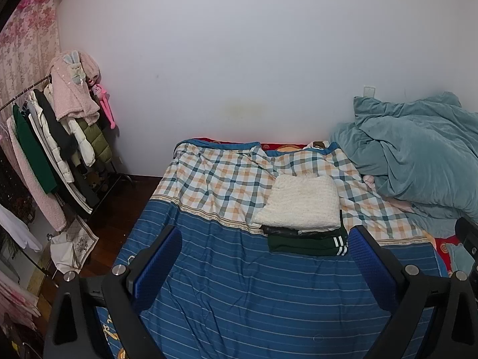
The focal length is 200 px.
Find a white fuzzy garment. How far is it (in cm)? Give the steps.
Position in the image: (305, 204)
Endpoints: (267, 202), (339, 204)
Apparent size = √((339 - 267)² + (204 - 202)²) = 72 px
Physical size ≈ 27.5 cm
Distance from the camera = focal length × physical size / apparent size = 200 × 27.5 / 72 = 76.4 cm
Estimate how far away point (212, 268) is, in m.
0.691
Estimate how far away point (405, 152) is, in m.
0.747
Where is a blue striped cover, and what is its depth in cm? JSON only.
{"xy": [233, 303], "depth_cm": 58.1}
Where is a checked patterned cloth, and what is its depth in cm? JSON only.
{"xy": [212, 183], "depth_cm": 106.4}
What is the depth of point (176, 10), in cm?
86.2
